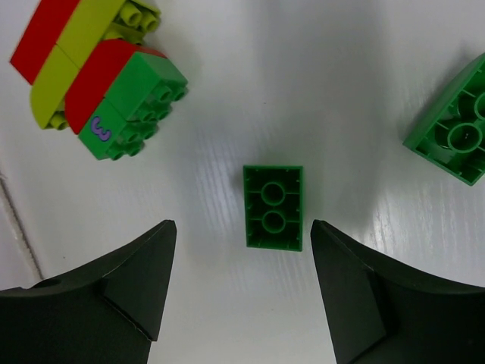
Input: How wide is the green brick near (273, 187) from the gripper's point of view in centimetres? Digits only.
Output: 3.0
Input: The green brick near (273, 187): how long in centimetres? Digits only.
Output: 4.5
